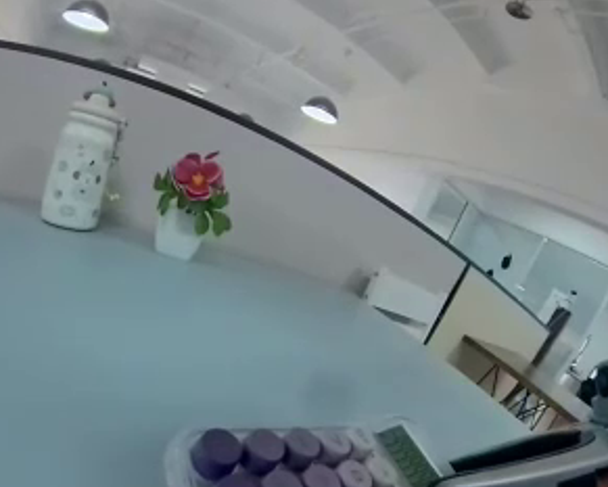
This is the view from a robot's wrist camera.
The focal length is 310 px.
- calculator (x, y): x=408, y=460
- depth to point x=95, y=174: 37.0cm
